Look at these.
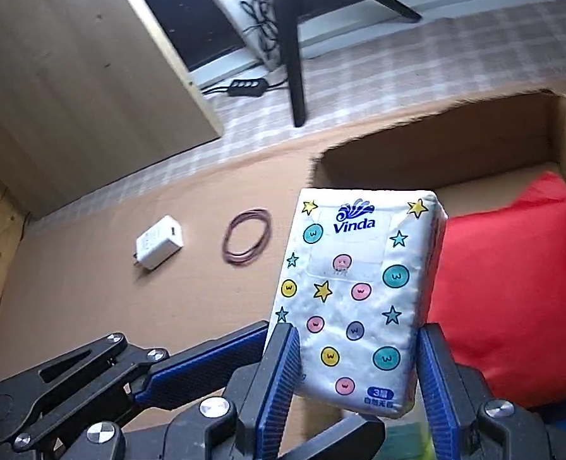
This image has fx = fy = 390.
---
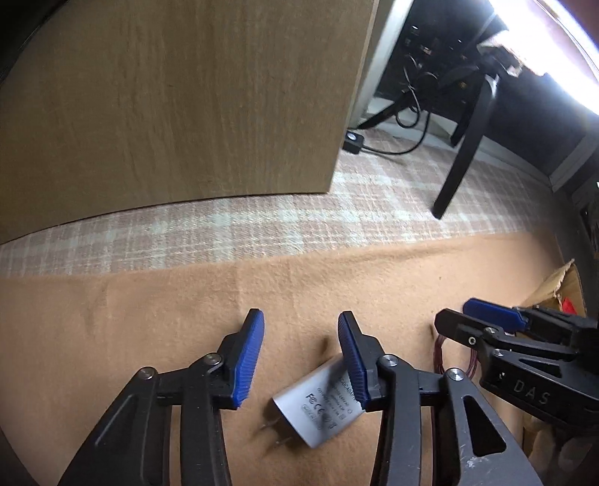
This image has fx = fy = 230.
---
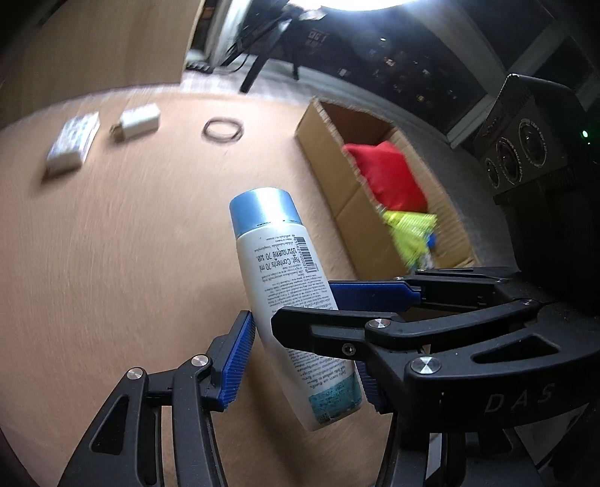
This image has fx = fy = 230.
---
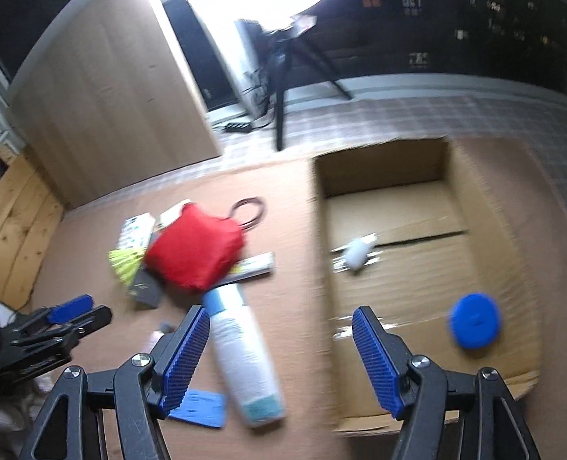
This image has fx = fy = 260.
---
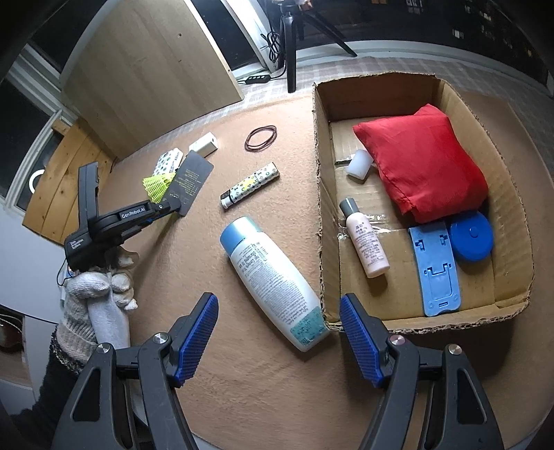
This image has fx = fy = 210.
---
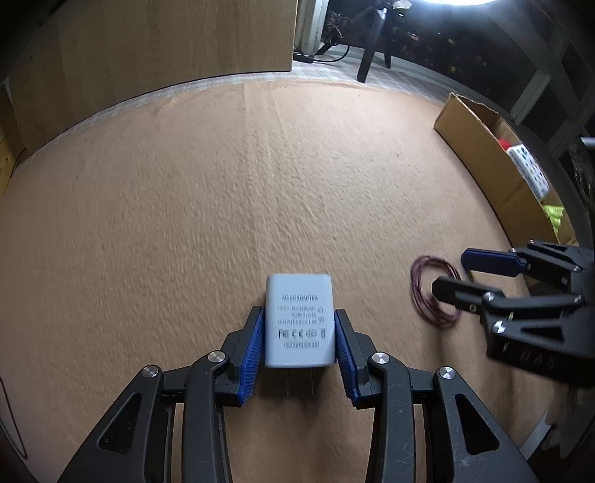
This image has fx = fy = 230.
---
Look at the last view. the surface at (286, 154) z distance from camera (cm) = 18.1
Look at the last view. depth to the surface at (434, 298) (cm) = 14.2
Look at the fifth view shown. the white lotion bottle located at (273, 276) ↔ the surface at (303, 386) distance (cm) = 10.7
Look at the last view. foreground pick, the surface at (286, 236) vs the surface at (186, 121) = surface at (286, 236)
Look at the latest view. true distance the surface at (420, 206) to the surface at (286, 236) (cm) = 12.1
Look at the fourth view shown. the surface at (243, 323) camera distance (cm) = 23.0
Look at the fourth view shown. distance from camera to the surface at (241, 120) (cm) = 49.4
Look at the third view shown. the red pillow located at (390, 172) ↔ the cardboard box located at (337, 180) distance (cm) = 9.2
